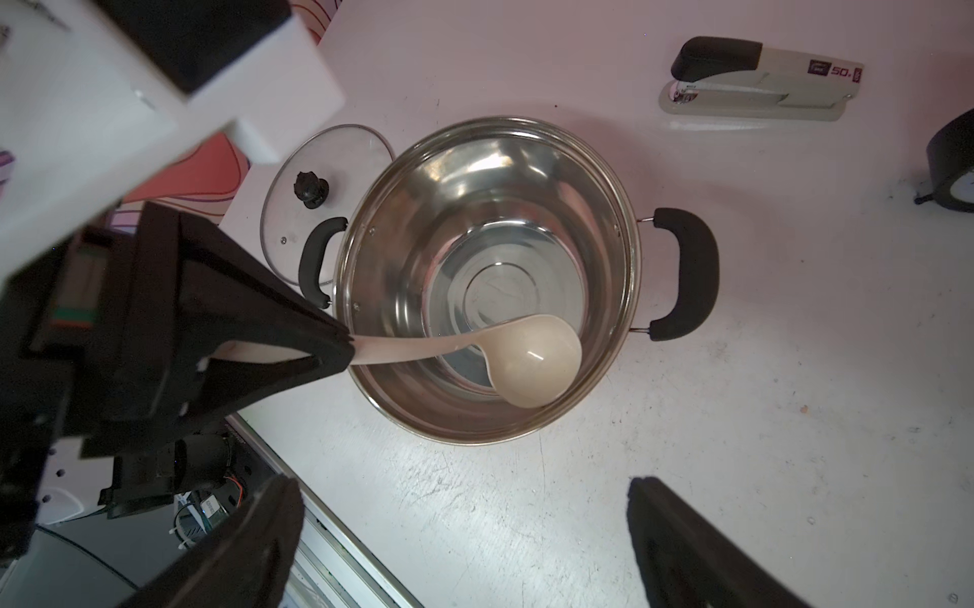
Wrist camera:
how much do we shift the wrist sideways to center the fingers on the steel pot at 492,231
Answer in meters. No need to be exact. right: 0.02
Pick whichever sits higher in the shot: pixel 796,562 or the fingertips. the fingertips
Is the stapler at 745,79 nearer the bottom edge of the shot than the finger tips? no
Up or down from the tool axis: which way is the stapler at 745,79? up
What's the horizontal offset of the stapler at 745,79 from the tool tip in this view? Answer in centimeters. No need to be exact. right: 25
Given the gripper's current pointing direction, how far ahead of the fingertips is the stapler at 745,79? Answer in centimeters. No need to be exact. 31
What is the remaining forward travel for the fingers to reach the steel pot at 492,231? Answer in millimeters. 336
